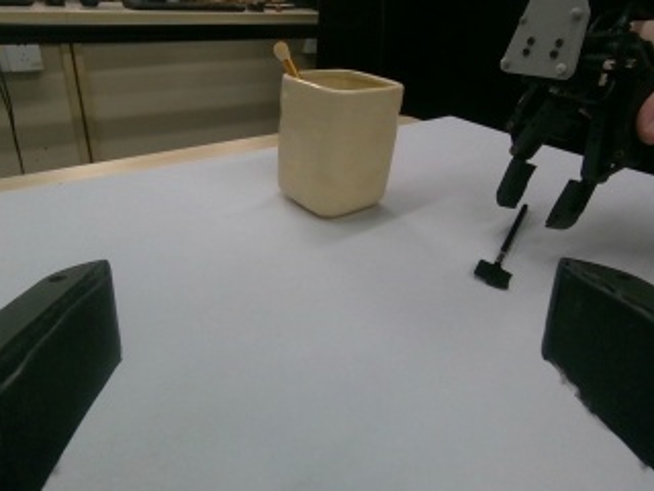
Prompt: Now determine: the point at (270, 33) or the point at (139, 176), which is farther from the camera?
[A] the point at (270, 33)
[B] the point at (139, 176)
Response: [A]

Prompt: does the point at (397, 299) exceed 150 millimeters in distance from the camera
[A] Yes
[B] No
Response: [A]

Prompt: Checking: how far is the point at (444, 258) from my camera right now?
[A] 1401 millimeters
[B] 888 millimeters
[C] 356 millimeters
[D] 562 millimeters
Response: [C]

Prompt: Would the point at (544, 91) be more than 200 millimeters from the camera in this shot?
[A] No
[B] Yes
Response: [B]

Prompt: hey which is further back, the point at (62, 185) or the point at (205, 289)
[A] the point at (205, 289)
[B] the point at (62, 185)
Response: [B]

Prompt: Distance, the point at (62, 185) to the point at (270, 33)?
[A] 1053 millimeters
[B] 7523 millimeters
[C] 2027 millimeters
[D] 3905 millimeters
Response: [A]

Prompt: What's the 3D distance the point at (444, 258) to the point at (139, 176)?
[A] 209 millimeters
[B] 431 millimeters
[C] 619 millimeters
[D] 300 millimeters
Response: [D]

